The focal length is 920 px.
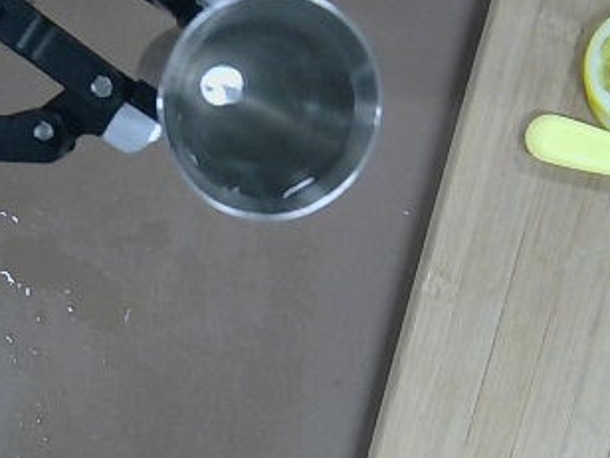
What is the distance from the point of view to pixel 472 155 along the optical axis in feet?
1.469

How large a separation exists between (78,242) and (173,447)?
11.4 centimetres

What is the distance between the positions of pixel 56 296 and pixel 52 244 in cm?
2.6

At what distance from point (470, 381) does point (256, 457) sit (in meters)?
0.112

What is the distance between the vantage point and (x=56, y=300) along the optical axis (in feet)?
1.485

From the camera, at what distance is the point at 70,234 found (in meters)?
0.454

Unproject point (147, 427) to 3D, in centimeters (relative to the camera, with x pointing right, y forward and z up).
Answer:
(-7.9, 45.2, -10.0)

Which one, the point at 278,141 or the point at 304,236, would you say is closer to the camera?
the point at 278,141

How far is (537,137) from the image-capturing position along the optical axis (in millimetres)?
442

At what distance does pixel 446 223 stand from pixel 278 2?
10.58 inches

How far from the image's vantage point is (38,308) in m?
0.452

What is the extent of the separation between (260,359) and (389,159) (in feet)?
0.388

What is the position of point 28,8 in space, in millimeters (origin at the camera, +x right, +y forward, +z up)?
(-66, 220, 53)

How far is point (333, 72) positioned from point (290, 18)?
0.59 inches

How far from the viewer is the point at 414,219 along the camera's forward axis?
46.2 centimetres

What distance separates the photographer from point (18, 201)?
454 mm

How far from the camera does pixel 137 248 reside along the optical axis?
17.93 inches

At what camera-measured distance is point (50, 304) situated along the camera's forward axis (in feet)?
1.484

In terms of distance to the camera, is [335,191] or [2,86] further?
[2,86]

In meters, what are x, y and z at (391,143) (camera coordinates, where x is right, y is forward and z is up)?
(0.042, 0.463, 0.042)

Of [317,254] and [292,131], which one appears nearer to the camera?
[292,131]
